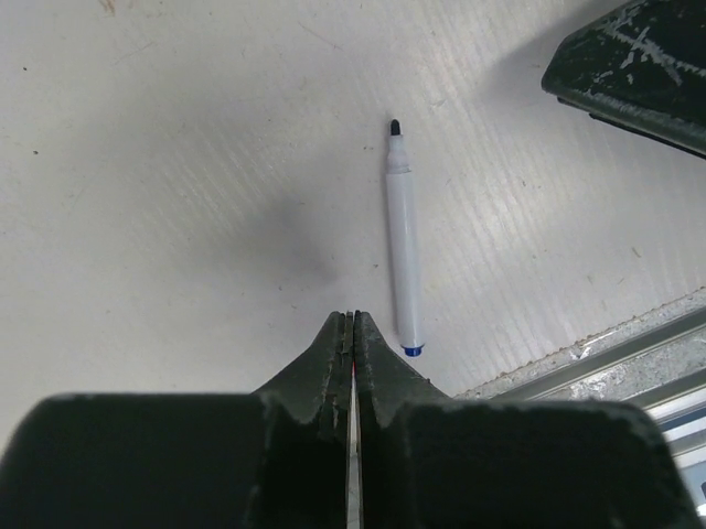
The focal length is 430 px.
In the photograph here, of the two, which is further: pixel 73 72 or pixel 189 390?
pixel 189 390

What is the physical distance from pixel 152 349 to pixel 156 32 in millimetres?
121

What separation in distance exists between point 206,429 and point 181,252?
145mm

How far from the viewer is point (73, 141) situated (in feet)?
0.495

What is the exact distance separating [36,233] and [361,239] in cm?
12.4

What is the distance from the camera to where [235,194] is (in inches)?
6.15

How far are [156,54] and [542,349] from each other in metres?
0.179

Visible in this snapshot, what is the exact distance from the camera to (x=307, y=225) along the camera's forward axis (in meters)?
0.160

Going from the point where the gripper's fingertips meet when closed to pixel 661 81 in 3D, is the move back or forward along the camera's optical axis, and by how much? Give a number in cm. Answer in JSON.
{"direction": "back", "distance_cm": 6.4}

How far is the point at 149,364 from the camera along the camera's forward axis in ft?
0.605

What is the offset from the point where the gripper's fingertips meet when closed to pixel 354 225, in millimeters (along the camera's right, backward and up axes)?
(0, -10, 34)

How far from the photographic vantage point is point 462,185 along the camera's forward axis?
0.153 meters

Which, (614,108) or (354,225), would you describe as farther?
(354,225)

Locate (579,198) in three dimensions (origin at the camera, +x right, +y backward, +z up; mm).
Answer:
(81, -153, 25)

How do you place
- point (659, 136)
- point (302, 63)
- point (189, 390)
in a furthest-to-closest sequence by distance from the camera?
point (189, 390) > point (302, 63) > point (659, 136)

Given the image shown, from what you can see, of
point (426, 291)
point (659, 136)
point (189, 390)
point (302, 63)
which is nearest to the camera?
point (659, 136)

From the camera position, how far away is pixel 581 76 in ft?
0.320

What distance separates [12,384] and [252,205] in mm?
141

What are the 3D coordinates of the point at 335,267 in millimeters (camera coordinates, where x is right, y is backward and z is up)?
(-7, -165, 1)

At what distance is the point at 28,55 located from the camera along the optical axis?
141mm

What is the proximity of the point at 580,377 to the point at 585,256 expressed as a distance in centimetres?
5.8

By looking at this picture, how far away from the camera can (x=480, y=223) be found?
6.20 inches

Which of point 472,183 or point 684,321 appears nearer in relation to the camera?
point 472,183

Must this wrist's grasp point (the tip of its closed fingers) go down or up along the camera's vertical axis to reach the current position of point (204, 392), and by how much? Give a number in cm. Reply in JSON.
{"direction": "down", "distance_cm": 3.6}

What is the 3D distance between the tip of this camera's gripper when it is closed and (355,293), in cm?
2.2

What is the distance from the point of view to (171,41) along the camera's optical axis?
0.139 meters

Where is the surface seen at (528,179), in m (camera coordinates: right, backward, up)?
(0.062, -0.151, 0.032)
